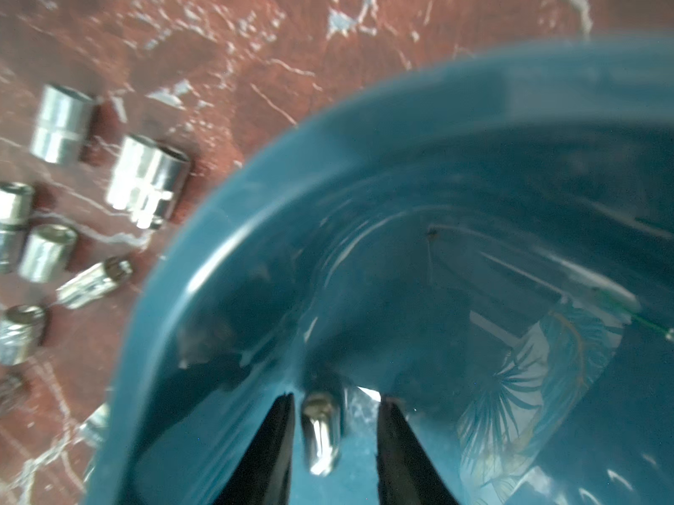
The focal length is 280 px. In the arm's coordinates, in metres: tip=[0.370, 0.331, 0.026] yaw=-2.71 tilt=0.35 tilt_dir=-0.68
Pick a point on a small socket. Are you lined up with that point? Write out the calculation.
Small socket: pixel (51, 239)
Where the gripper would land: (336, 402)
Gap right in the picture ≈ -0.109 m
Gap up in the picture ≈ 0.052 m
Picture right, in the arm's axes = (cos(yaw), sin(yaw)) = (cos(-2.71), sin(-2.71)) = (-0.908, -0.418)
Picture up, in the arm's axes = (-sin(yaw), cos(yaw)) = (0.418, -0.908)
Move = gap right × picture right + gap up × picture up = -0.109 × (-0.908, -0.418) + 0.052 × (0.418, -0.908) = (0.121, -0.002) m
Target = tip + move = (0.370, 0.331) + (0.121, -0.002) = (0.491, 0.329) m
Length of the move = √(0.121² + (-0.002)²) = 0.121 m
Lined up (within 0.02 m)? 0.121 ≥ 0.02, so no
